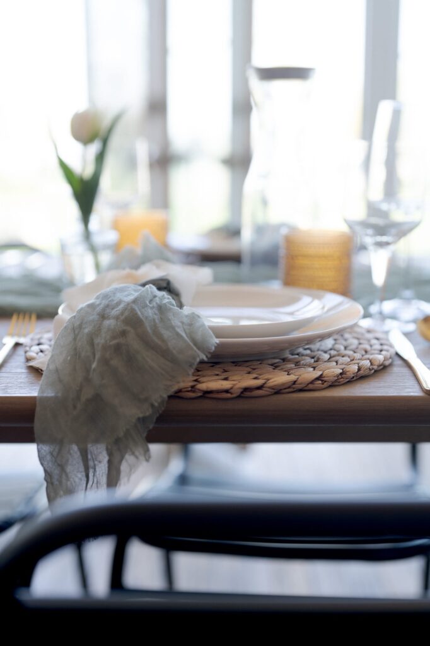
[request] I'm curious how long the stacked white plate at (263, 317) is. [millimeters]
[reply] 298 mm end to end.
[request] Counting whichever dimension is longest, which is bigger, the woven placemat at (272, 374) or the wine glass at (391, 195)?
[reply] I'd go with the woven placemat.
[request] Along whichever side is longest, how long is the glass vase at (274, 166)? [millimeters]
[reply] It measures roughly 264 mm.
